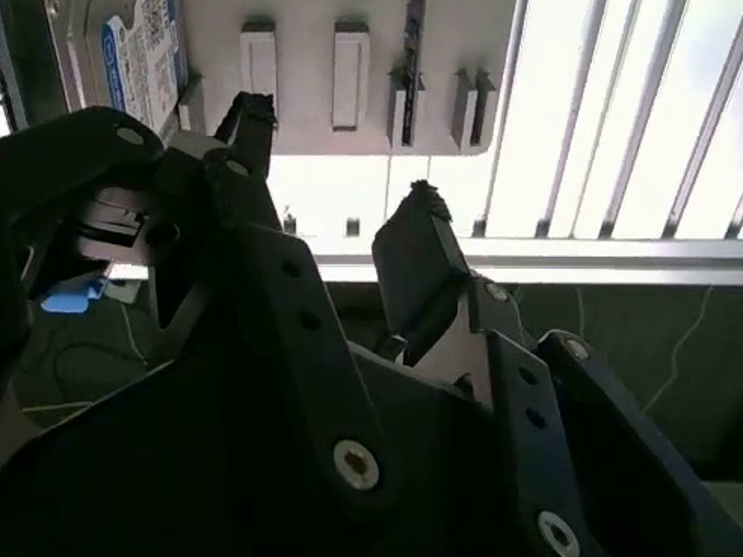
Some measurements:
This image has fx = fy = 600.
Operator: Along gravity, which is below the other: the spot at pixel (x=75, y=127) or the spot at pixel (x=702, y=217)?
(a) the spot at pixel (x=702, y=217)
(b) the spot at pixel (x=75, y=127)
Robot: (a) the spot at pixel (x=702, y=217)
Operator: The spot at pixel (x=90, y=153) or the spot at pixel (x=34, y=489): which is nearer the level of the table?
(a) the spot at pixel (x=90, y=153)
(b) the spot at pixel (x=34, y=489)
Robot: (a) the spot at pixel (x=90, y=153)
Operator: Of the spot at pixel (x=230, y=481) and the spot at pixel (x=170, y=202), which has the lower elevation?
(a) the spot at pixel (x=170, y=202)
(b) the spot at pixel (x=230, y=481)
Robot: (a) the spot at pixel (x=170, y=202)
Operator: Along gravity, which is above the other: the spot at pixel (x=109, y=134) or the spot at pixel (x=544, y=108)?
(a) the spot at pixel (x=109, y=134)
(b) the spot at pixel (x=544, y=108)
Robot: (a) the spot at pixel (x=109, y=134)
